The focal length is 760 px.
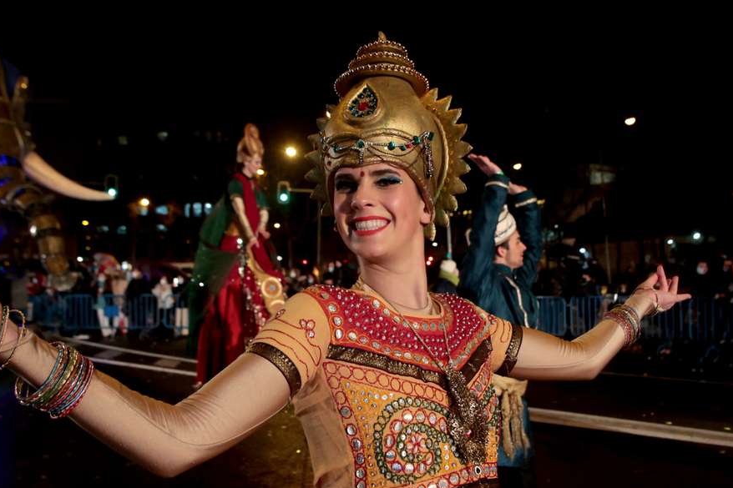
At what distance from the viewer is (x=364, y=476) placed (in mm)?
1673

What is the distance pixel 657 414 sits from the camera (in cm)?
834

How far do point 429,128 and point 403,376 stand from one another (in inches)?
26.2

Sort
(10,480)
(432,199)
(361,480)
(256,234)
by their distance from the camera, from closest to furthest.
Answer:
(361,480) < (432,199) < (10,480) < (256,234)

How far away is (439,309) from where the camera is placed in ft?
6.66

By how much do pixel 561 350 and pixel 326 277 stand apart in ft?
87.6

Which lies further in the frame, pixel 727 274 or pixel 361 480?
pixel 727 274

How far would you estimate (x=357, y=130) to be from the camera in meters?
1.91

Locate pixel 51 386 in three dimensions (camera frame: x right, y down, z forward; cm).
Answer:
(-57, 26, 135)

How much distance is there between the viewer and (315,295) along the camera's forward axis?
1.79 m

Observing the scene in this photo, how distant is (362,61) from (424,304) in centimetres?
65

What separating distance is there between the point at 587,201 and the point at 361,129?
87.2ft

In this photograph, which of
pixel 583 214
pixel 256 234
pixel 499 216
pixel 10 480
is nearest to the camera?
pixel 499 216

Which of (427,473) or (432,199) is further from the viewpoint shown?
(432,199)

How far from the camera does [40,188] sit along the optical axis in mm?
9085

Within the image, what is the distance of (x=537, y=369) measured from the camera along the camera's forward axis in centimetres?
215

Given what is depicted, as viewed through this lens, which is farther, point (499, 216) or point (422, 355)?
point (499, 216)

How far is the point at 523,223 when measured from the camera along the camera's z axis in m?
4.44

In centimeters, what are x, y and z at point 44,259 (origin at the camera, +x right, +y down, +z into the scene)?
(-364, 18, 850)

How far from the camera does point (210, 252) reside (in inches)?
291

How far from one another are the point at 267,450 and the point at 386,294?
5.02m

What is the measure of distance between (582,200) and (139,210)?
33904 mm

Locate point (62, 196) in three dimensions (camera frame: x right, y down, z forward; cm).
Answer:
(-398, -62, 991)
